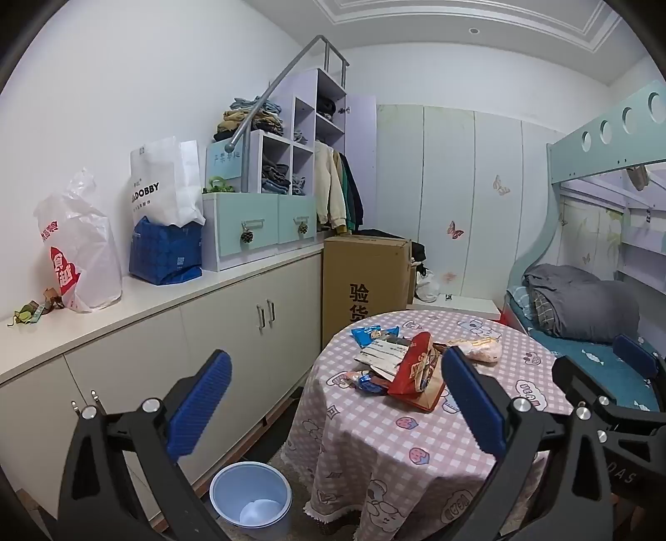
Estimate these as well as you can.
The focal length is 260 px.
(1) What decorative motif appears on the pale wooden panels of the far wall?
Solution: The panels are decorated with butterflies.
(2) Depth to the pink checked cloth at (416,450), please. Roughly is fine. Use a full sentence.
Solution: The distance between the lens and the pink checked cloth at (416,450) is 0.3 metres.
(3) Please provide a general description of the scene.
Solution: The photo shows a bedroom with a round, cloth-covered table holding assorted packets and papers, and a bed to the right. Along the left wall, a low cabinet supports shopping bags and a shelving unit with folded clothes. Dark gripper jaws with blue pads are visible in the foreground.
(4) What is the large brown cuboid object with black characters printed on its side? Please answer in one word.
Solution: Box
